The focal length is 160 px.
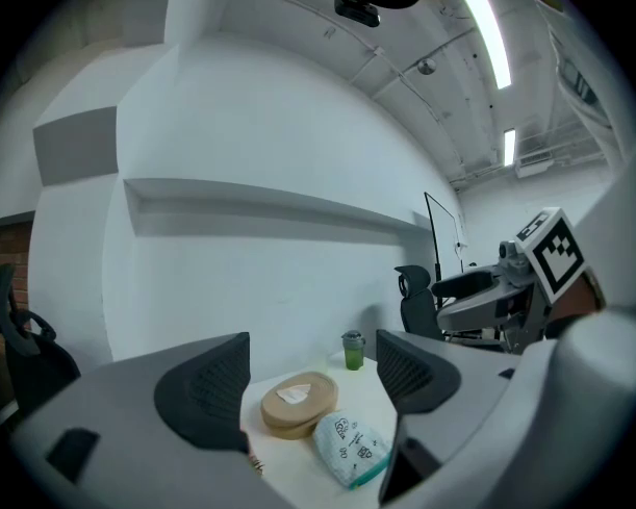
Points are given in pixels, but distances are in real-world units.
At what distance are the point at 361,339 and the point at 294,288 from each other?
0.35m

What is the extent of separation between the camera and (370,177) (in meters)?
0.91

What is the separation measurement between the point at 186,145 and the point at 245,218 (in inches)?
13.95

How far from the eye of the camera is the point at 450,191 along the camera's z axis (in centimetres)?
278.6

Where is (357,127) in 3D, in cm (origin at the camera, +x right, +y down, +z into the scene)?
(30.1, -95.4, 97.7)

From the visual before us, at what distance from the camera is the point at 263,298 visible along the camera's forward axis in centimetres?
61.2

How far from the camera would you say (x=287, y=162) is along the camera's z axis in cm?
58.2

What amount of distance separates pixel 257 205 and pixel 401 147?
1.71 m

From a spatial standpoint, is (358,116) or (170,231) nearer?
(170,231)

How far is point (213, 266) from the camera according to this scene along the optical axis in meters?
0.52

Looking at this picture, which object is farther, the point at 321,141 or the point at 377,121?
the point at 377,121

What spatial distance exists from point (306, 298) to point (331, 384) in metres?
0.40

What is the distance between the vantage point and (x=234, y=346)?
64mm

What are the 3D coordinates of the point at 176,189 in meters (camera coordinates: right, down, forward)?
(-0.485, -0.225, 0.405)

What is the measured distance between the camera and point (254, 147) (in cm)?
51.0

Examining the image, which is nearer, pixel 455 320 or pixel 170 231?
pixel 455 320

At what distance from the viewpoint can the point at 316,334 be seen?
71.7cm

